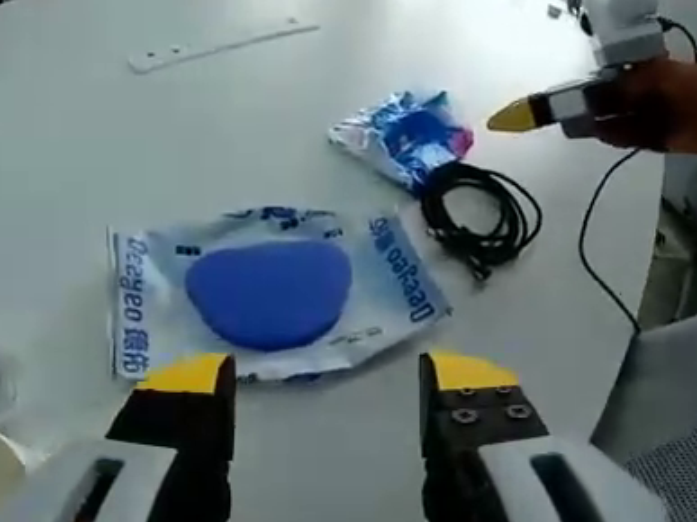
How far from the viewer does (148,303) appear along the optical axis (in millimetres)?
209

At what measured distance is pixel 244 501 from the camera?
0.173 meters

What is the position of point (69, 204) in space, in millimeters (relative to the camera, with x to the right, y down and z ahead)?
(-225, -35, 244)

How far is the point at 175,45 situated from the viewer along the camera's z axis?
0.393 m

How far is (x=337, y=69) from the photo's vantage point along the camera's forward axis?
42.3 centimetres

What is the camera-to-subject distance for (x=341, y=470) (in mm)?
194

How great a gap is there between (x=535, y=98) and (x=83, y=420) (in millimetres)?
398

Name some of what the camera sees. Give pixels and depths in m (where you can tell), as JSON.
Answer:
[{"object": "round white table", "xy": [65, 141], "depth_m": 0.275}, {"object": "blue tissue pack", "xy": [404, 137], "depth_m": 0.341}, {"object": "long white strip", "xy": [224, 45], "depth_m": 0.411}, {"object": "clear printed wrapper", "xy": [269, 296]}, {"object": "coiled black cable", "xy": [476, 211]}]

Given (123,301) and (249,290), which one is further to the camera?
(249,290)

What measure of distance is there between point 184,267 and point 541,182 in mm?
361

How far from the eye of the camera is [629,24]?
0.625ft

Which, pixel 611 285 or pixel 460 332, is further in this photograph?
pixel 611 285

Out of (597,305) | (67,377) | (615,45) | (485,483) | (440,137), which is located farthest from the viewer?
(440,137)

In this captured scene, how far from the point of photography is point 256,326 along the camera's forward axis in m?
0.222

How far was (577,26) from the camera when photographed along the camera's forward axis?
987 mm

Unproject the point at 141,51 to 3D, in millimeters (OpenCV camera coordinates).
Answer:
(-267, -258, 377)

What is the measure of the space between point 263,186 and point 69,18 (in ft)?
1.723

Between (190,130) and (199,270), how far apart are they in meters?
0.159
